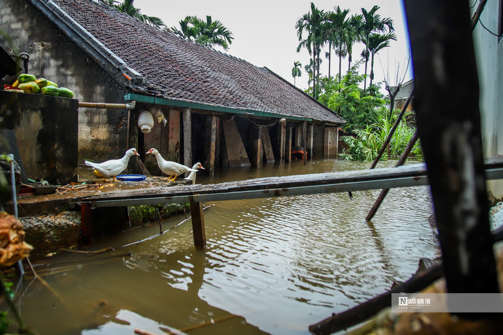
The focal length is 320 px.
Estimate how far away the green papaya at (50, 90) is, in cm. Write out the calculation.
Edge pixels: (40, 89), (59, 93)
True span ≈ 23.9 cm
Span in the image = √((59 − 40)² + (93 − 89)²) = 19 px
Distance from the camera = focal length × true span ÷ span in the image = 320 × 23.9 ÷ 19 = 402.5 cm
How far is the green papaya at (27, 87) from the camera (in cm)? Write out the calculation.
Edge pixels: (18, 86), (40, 88)
True span ≈ 27.4 cm
Span in the image = √((40 − 18)² + (88 − 86)²) = 22 px
Distance from the camera = focal length × true span ÷ span in the image = 320 × 27.4 ÷ 22 = 398.5 cm
